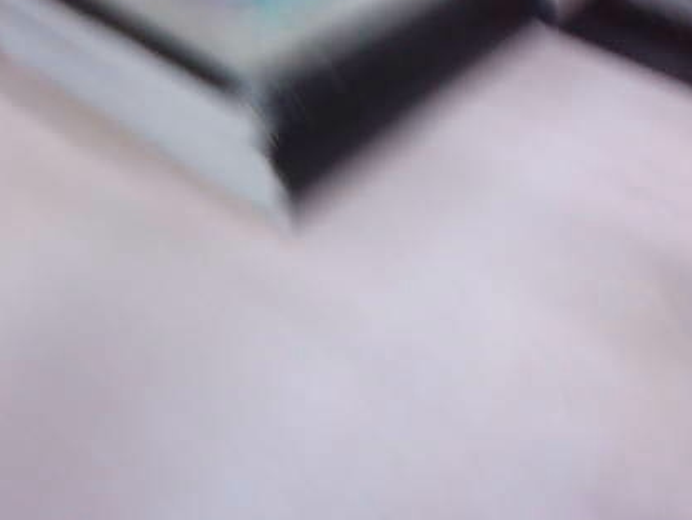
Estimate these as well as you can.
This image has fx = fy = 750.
Tell me the distance between the camera and the spot at (374,49).
1: 10 inches 2: 7 inches 3: 15 inches 4: 22 inches
Answer: 3: 15 inches
The spot at (374,49) from the spot at (185,350), distance?
1: 13 inches 2: 7 inches
Answer: 2: 7 inches
Does the spot at (604,82) lie farther from the camera than the spot at (419,159)?
1: Yes 2: No
Answer: 1: Yes
the depth at the spot at (185,350)?
1: 12 inches 2: 56 inches 3: 33 inches 4: 20 inches
Answer: 1: 12 inches
Figure out whether the spot at (536,169) or the spot at (225,467) is nearer the camera.
1: the spot at (536,169) 2: the spot at (225,467)
Answer: 2: the spot at (225,467)
